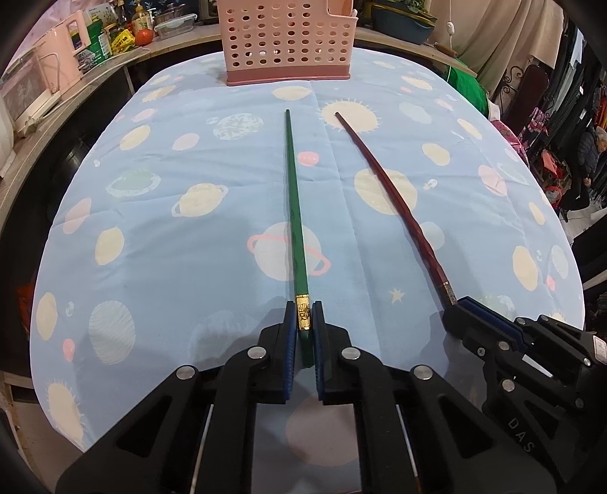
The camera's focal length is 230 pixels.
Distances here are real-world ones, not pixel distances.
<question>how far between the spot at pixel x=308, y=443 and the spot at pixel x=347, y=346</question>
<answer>roughly 7.0 centimeters</answer>
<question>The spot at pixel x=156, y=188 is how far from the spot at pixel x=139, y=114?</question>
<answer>roughly 19.5 centimeters</answer>
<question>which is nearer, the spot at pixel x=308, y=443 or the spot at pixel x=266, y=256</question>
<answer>the spot at pixel x=308, y=443</answer>
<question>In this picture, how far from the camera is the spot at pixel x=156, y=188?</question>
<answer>roughly 16.8 centimeters</answer>
